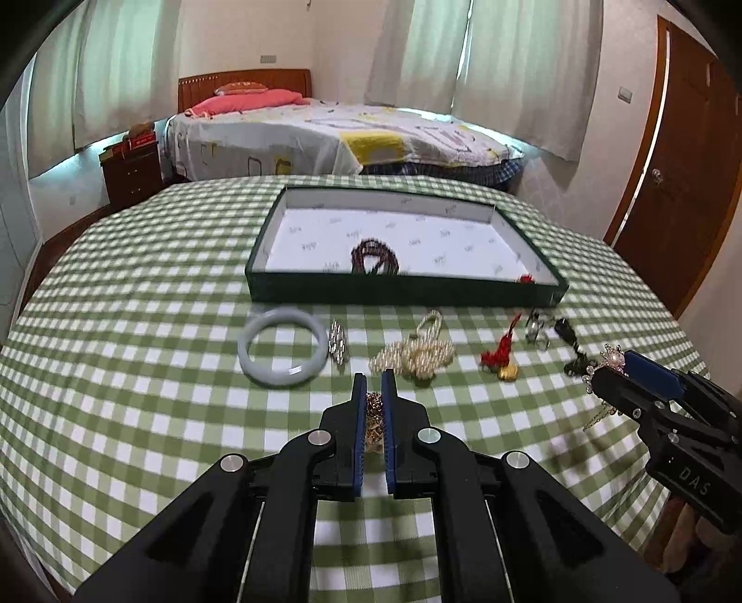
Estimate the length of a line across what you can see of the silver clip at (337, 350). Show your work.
Physical span ≈ 3.4 cm
Edges: (337, 367), (339, 323)
Span in pixels = √((339 - 337)² + (367 - 323)²) = 44 px
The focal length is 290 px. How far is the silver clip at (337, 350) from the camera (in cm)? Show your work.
Depth = focal length · physical span / span in pixels = 290 · 3.4 / 44 = 22.4 cm
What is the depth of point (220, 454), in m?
0.139
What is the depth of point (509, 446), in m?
0.165
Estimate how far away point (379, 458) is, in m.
0.155
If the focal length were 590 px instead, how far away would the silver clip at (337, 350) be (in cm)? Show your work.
Depth = focal length · physical span / span in pixels = 590 · 3.4 / 44 = 45.6 cm
